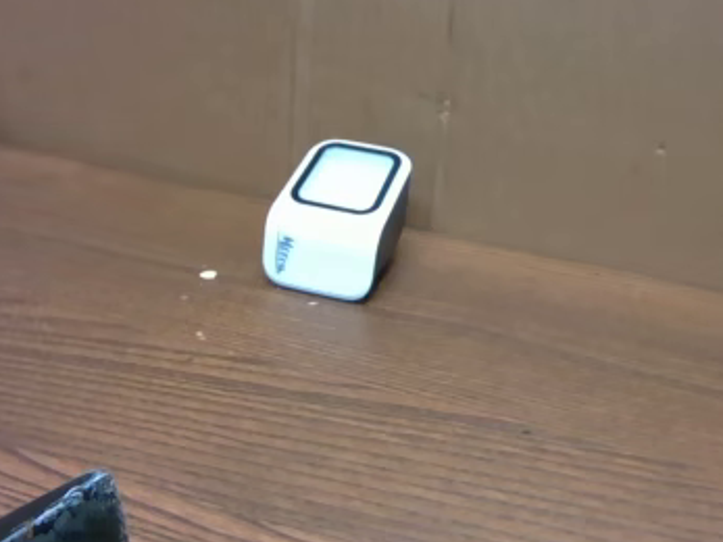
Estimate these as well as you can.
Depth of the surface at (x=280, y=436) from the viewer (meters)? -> 0.385 meters.
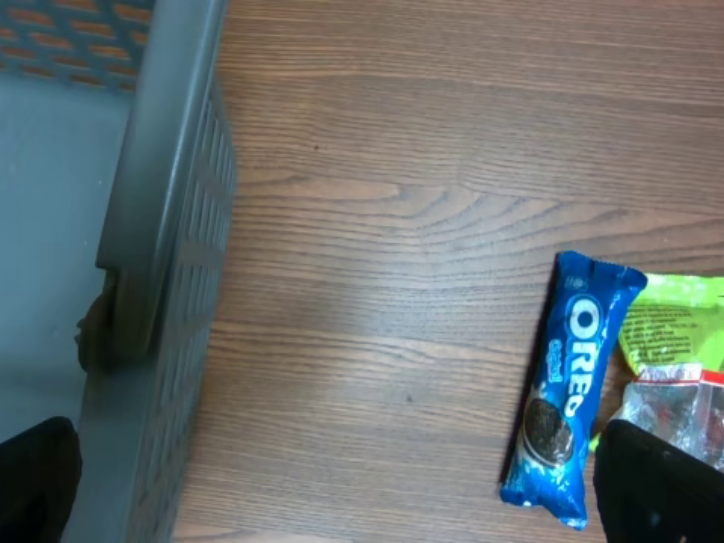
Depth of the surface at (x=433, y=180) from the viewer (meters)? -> 0.399 meters.
